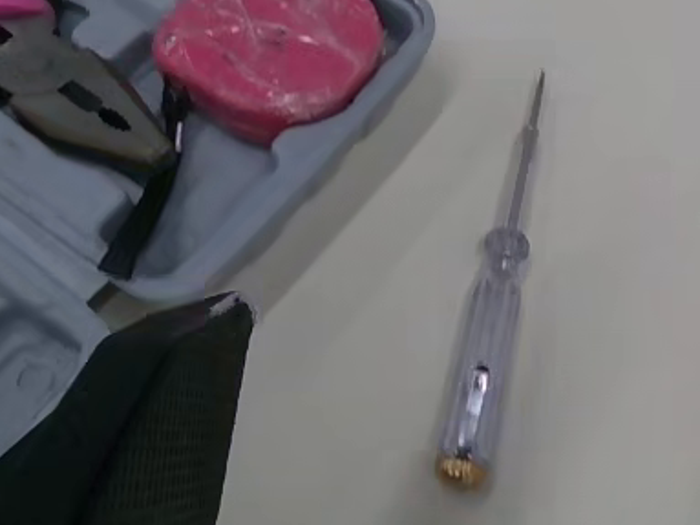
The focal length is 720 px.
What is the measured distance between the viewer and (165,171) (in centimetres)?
19.6

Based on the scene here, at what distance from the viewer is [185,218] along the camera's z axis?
19.4 cm

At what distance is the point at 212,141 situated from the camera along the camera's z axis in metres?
0.20

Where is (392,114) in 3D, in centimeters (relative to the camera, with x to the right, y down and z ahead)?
(1.3, -4.5, 21.6)

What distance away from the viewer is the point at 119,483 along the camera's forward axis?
65mm

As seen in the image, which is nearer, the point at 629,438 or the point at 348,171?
the point at 629,438

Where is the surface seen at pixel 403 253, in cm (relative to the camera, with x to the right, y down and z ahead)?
(1.5, -0.3, 20.0)

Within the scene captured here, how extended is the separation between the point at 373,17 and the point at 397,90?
0.02 meters

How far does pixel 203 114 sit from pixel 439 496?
0.12 meters

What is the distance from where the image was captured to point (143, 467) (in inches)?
2.69

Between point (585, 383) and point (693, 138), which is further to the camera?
point (693, 138)

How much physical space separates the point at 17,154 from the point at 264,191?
0.208 ft

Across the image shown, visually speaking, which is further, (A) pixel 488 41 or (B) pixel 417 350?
(A) pixel 488 41

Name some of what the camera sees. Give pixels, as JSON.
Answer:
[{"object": "clear-handled screwdriver", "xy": [492, 321]}]

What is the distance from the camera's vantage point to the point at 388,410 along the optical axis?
18.3 cm

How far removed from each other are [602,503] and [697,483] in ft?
0.09

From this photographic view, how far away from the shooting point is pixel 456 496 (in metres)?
0.18

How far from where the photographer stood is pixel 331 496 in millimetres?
175
